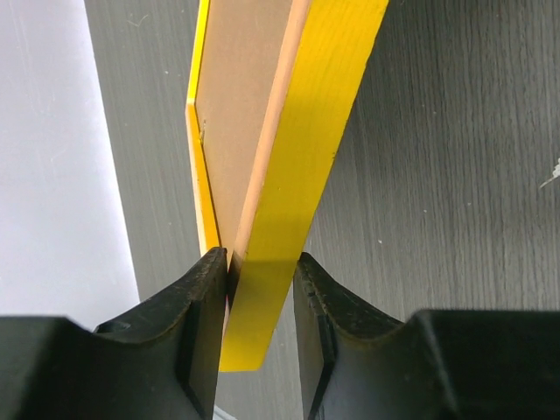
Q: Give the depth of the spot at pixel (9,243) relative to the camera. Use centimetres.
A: 54.5 centimetres
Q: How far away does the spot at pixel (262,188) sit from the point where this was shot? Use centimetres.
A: 11.3 centimetres
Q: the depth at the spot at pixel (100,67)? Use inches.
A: 23.4 inches
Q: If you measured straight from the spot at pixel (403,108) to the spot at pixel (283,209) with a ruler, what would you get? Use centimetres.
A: 18.8 centimetres
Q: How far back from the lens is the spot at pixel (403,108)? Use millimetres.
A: 269 millimetres
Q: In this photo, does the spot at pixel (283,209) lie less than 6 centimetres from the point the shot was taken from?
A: No
